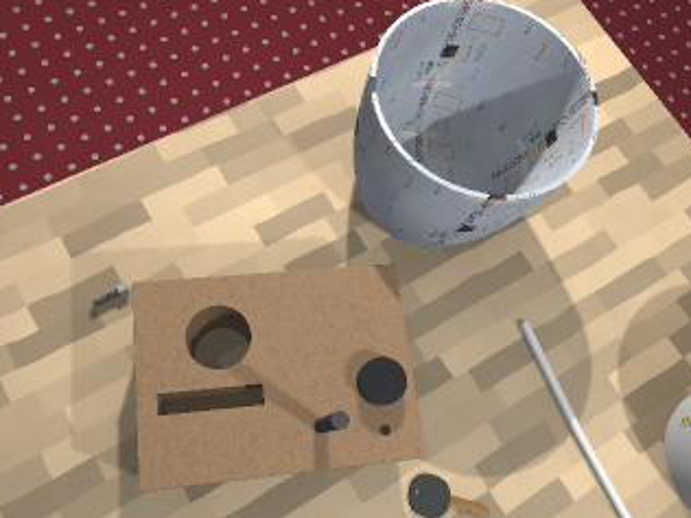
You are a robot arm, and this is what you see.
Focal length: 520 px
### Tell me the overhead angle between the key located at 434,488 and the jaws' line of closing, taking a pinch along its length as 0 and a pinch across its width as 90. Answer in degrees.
15

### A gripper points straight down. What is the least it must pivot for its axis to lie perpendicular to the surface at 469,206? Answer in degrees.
89

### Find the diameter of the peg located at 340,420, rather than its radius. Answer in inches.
0.3

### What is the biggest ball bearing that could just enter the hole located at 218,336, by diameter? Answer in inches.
1.5

